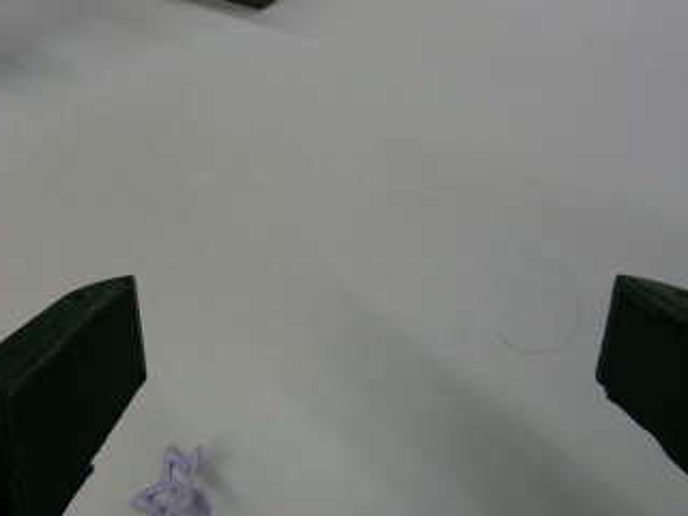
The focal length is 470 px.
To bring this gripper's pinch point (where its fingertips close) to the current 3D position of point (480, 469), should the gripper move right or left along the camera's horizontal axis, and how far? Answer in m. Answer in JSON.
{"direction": "right", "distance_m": 0.034}

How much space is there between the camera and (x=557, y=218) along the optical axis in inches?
7.15

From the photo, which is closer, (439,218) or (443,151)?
(439,218)

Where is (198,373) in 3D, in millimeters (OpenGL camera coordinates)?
(-53, -42, -168)

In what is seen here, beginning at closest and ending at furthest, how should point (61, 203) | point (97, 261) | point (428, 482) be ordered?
point (428, 482), point (97, 261), point (61, 203)

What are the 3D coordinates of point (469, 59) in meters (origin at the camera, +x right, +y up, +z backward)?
(0.068, 0.107, -0.253)

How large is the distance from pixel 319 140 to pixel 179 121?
92 millimetres

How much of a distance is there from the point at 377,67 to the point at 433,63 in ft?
0.101

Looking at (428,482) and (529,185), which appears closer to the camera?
(428,482)

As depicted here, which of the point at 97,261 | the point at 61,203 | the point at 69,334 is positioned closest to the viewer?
the point at 69,334

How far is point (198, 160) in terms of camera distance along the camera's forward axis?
0.242 metres

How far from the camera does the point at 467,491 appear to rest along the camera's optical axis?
5.17 inches

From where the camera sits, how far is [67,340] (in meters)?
0.065

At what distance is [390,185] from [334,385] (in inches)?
3.66

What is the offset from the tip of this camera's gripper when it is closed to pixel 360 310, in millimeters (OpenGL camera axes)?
(1, -13, -59)

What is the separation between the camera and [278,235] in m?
0.201

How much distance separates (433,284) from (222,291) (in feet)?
0.274

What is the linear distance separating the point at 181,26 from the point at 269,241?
23.9 centimetres

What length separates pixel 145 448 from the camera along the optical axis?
154 mm

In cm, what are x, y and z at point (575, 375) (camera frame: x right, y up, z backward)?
(7.1, -3.6, -14.5)

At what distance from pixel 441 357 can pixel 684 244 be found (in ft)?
0.311

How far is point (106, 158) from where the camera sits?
26.0cm

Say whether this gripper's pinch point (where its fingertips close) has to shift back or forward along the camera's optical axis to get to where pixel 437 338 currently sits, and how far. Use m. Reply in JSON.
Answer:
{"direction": "forward", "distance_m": 0.048}

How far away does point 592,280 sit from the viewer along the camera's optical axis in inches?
6.43

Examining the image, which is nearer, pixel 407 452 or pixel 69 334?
pixel 69 334

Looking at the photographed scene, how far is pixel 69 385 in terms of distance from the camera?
6.5cm

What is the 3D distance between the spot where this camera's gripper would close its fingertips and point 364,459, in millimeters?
61
